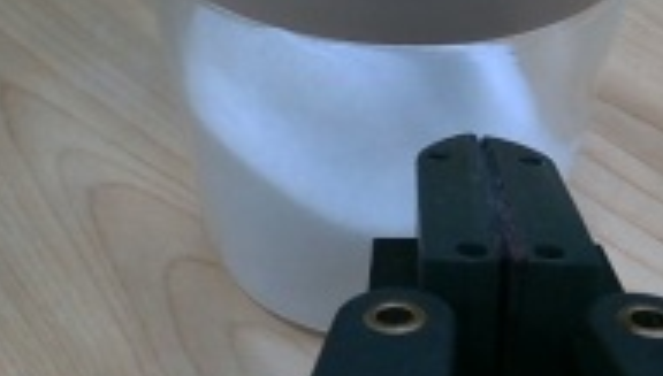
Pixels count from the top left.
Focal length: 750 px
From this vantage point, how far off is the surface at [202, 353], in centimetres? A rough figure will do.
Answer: Approx. 15 centimetres
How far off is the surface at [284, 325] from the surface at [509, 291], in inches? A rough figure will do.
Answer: Approx. 3 inches
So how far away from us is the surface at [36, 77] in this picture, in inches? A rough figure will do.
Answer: Approx. 8 inches
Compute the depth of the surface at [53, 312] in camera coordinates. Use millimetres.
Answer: Approx. 158 millimetres
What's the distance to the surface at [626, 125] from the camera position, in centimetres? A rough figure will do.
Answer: Approx. 19 centimetres
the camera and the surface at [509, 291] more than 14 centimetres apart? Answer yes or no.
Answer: No
